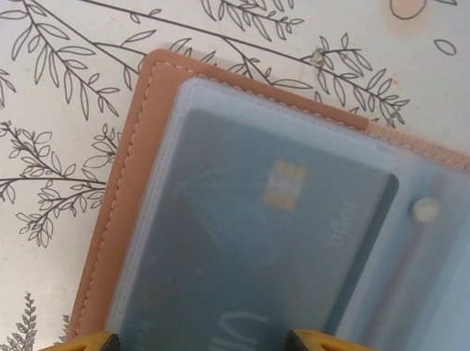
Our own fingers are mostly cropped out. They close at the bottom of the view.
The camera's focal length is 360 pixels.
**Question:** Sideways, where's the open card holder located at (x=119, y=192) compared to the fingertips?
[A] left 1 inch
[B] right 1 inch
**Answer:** A

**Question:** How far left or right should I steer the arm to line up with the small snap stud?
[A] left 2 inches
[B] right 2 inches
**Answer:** B

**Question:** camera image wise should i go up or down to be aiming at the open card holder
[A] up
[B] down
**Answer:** A

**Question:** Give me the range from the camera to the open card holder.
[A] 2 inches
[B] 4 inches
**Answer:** B

